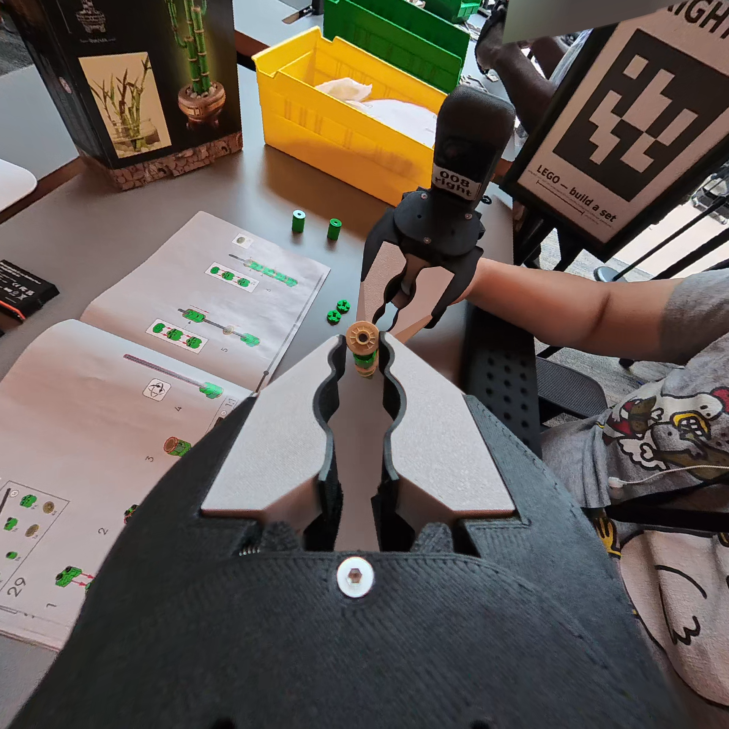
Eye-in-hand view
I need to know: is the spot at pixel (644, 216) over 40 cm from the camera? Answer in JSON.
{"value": true}
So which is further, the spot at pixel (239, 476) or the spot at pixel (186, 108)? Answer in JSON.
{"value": "spot at pixel (186, 108)"}
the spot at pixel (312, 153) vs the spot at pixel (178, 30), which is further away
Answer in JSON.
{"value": "spot at pixel (312, 153)"}
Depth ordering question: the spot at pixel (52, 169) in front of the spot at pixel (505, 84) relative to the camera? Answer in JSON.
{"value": true}
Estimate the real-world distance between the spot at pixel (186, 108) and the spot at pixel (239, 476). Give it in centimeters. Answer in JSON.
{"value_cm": 47.2}
